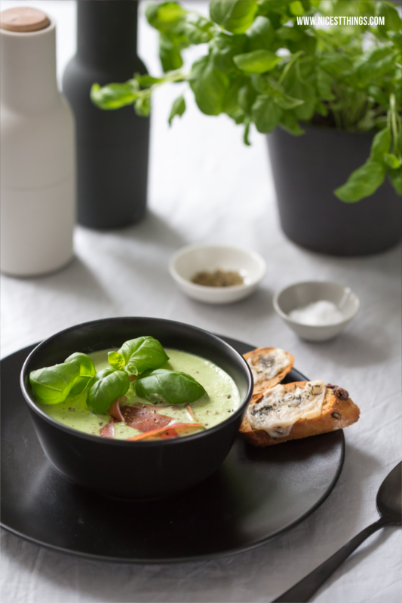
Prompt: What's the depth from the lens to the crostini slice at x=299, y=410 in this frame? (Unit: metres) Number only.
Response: 0.643

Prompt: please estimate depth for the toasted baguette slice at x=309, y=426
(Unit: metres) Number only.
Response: 0.632

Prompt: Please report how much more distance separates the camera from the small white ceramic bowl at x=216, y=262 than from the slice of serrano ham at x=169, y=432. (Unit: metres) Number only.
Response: 0.328

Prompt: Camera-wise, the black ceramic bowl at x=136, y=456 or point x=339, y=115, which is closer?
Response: black ceramic bowl at x=136, y=456

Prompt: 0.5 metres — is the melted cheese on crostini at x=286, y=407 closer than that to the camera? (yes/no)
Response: no

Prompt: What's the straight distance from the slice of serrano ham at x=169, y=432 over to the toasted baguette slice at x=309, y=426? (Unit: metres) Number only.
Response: 0.103

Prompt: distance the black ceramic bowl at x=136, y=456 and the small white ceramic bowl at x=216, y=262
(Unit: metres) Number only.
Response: 0.374

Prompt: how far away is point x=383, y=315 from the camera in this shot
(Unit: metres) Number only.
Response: 0.844

